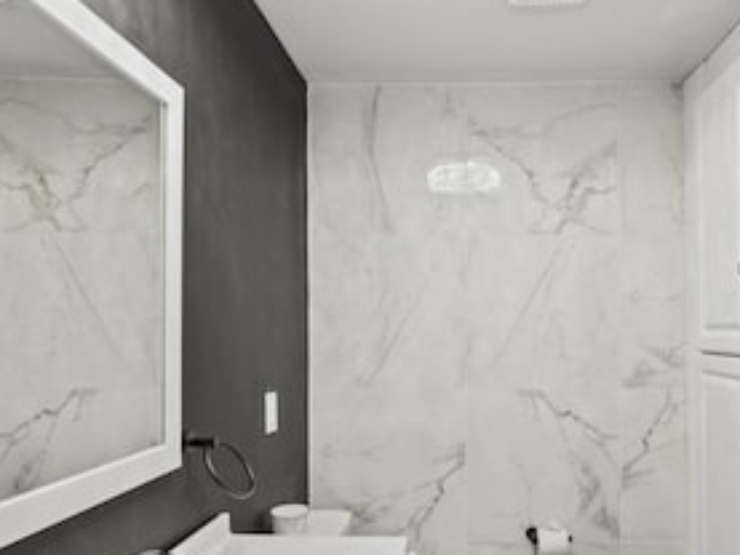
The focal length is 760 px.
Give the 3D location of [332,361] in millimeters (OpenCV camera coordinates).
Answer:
(-125, 328, 2919)

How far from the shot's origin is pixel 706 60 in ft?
8.43

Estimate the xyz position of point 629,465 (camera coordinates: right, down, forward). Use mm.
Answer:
(985, 713, 2693)

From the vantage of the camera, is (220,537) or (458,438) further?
(458,438)

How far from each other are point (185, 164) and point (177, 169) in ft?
0.33

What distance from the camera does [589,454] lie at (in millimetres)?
2723

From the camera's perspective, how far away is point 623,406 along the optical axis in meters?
2.72

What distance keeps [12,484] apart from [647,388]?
2.22 m

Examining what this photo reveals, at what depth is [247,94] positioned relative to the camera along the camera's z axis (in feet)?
7.55

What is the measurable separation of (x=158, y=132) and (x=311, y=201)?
53.8 inches

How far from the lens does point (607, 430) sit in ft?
8.93

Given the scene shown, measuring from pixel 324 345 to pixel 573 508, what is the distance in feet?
3.71

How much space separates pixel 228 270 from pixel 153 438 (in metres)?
0.63

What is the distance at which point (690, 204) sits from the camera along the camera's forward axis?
267 centimetres

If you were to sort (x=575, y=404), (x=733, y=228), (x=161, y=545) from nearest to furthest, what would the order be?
(x=161, y=545), (x=733, y=228), (x=575, y=404)

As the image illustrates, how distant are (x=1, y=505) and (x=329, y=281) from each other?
1.93 m

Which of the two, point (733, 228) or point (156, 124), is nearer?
point (156, 124)

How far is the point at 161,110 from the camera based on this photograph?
1.64m

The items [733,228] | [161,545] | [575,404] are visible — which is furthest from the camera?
[575,404]

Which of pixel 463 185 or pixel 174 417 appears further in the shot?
pixel 463 185

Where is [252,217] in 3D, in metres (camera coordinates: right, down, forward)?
(-0.32, -0.17, 2.31)

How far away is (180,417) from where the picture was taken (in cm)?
167

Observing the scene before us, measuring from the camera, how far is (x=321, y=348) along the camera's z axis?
9.60 ft
